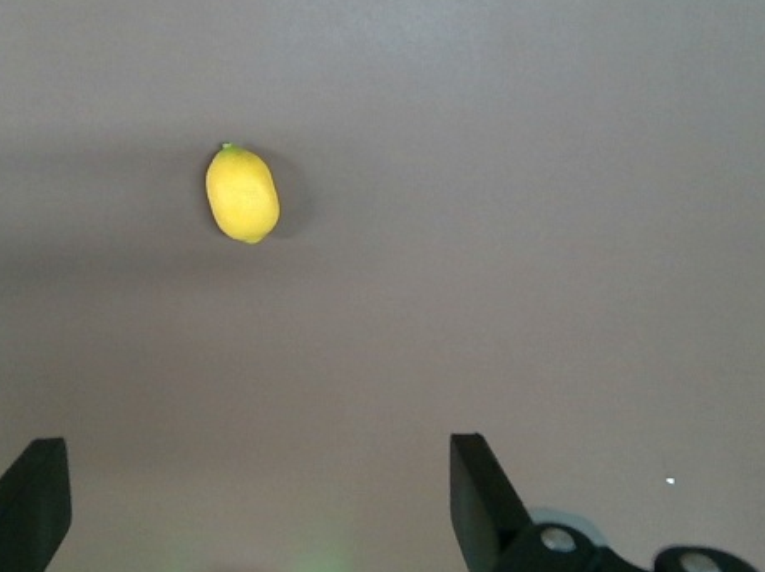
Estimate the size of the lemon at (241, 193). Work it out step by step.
True size ~ 9.2 cm
Edges: (229, 144), (254, 243)
Size in pixels = sqrt((254 - 229)**2 + (243 - 144)**2) = 102 px
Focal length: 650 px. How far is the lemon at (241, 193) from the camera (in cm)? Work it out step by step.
Depth = focal length * true size / size in pixels = 650 * 9.2 / 102 = 58.6 cm
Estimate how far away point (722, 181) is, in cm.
61.7
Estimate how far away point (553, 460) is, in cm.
68.7
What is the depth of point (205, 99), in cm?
59.7
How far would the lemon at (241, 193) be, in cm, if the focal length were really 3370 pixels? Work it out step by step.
Depth = focal length * true size / size in pixels = 3370 * 9.2 / 102 = 304.0 cm
